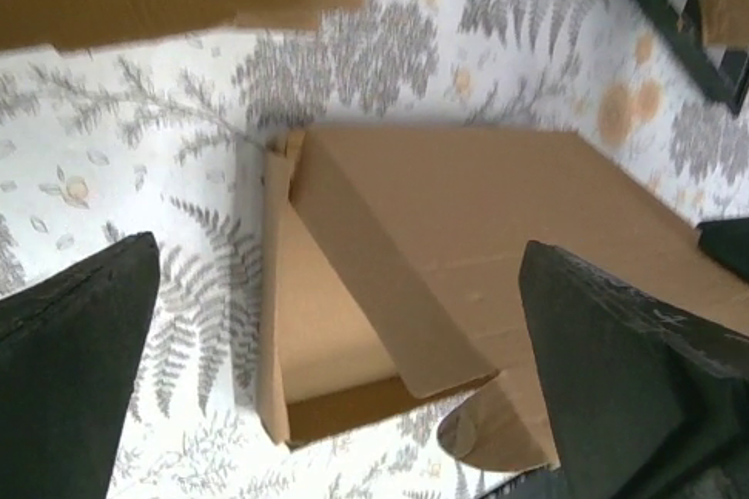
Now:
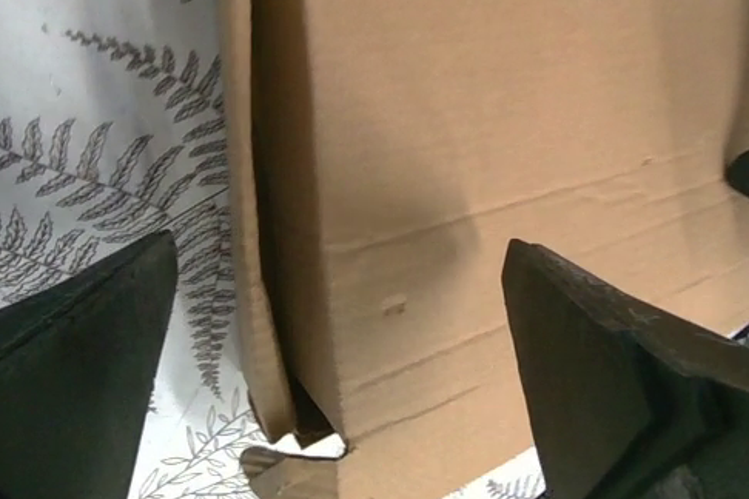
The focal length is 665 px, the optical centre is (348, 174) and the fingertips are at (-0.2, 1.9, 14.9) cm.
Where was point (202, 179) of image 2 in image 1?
[220, 284]
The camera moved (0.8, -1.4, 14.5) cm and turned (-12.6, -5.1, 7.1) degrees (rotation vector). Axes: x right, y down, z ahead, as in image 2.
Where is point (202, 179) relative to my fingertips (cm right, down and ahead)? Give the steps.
Match in image 1: (220, 284)
Lens distortion: small
Without the rotation = (220, 284) rotated by (12.6, 5.1, -7.1) degrees = (287, 148)
Disparity in x = 287 - 202 = 85 px
Pixels from centre = 287 - 348 = -61 px
Depth = (focal length * move right - pixels from centre * move ahead) / disparity = (665 * 0.8 - (-61) * 14.5) / 85 = (532 - (-884.5)) / 85 = 1416.5 / 85 = 16.7 cm
Right of the camera = (x - centre x) * depth / focal length = (202 - 348) * 16.7 / 665 = -3.7 cm
Down from the camera = (y - centre y) * depth / focal length = (179 - 174) * 16.7 / 665 = 0.1 cm
From the fingertips = (right, down, depth) - fingertips = (-3.7, 0.1, 16.7) - (-0.2, 1.9, 14.9) = (-3.5, -1.8, 1.8) cm
Between the fingers? no
